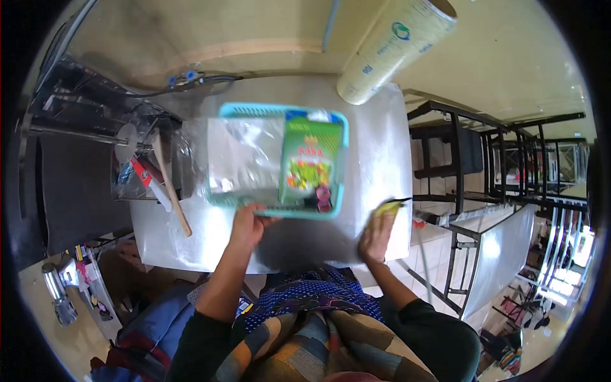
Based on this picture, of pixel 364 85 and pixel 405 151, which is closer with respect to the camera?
pixel 364 85

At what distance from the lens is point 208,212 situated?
1.757ft

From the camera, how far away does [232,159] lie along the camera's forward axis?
411 mm

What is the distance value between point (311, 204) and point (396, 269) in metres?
1.41

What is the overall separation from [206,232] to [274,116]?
0.40 meters

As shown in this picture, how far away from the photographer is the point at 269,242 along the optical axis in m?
1.00

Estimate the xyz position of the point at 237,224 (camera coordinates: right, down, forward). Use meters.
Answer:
(-0.135, 0.071, 0.371)

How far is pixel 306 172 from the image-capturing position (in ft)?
1.36

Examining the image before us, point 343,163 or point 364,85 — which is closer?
point 364,85

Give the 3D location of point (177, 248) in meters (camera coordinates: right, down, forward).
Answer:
(-0.411, 0.195, 0.511)

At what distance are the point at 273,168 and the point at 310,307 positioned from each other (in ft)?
1.06

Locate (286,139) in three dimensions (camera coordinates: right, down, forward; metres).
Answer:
(-0.039, -0.103, 0.401)

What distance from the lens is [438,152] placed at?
1.33 meters

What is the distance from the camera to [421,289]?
134.8 cm

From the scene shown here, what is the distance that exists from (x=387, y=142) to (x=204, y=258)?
2.231 ft

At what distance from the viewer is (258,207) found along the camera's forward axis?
0.41 m

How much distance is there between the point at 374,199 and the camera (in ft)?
1.81

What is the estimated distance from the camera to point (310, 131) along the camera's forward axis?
39.3 cm

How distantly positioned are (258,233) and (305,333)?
24.7 cm

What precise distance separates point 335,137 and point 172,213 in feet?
1.73
